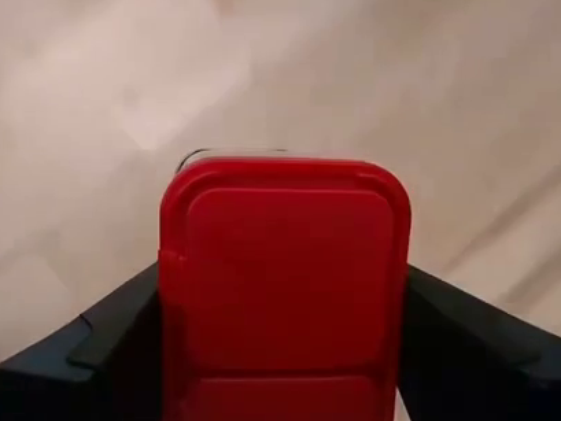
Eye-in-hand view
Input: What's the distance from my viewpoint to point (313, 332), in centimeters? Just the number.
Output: 8.9
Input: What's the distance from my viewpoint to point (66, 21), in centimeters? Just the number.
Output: 26.5
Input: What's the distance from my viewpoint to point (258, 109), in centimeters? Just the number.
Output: 29.9
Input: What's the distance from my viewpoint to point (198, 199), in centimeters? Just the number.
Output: 8.2
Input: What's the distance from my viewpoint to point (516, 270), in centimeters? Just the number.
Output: 35.5
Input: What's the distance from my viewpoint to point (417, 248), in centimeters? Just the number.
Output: 33.4
